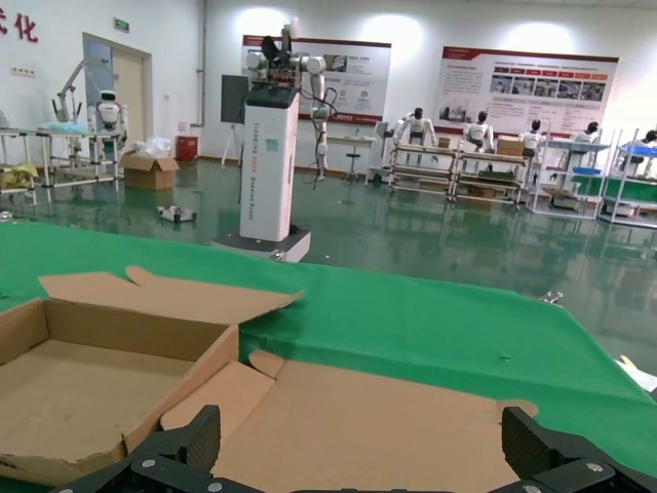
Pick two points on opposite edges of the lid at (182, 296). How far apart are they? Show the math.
True size: about 29.1 cm
Opposite edges: (54, 276), (272, 311)
Size in pixels = sqrt((272 - 54)^2 + (311 - 276)^2) = 221 px
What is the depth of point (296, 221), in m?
4.266
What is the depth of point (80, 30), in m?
5.268
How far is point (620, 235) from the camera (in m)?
5.054
